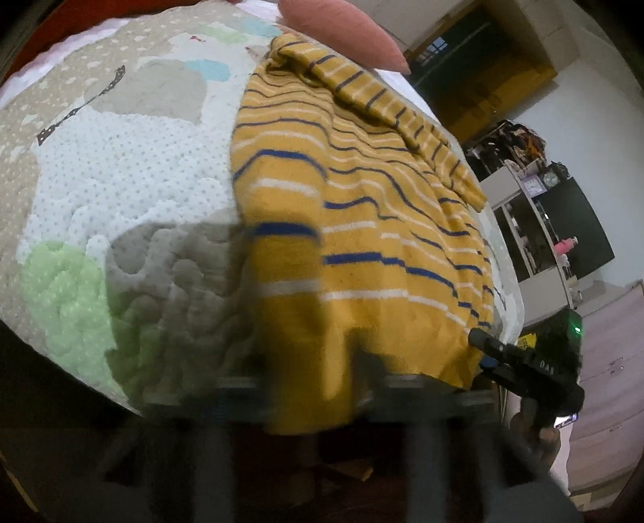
Estimate the camera's range to the quilted bedspread @ [120, 181]. Answer in centimetres. Digits only. 8.5
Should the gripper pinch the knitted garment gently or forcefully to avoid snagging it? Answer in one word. Gently
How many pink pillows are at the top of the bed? Just one.
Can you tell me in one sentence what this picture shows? A striped yellow knitted garment lies on a patterned quilted bed cover, with dark gripper parts in the foreground and shelves and a screen in the background.
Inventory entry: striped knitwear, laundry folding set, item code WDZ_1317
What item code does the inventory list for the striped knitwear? WDZ_1317
Which is nearer in depth, the surface at [226, 282] or the surface at [458, 84]? surface at [226, 282]
